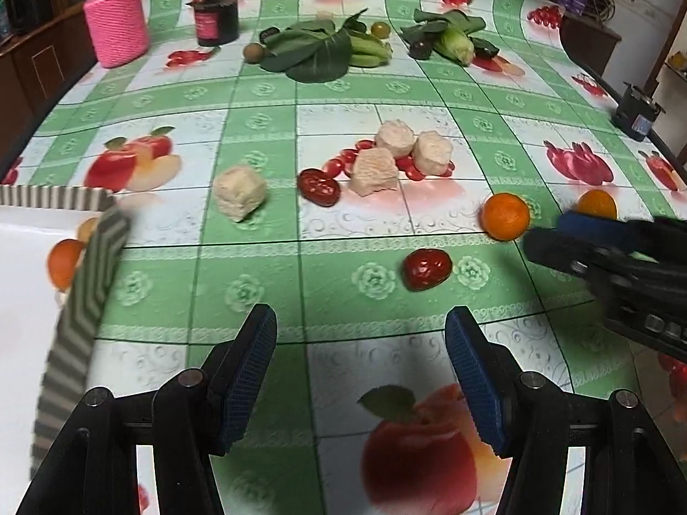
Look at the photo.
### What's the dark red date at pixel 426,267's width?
around 1.1 inches

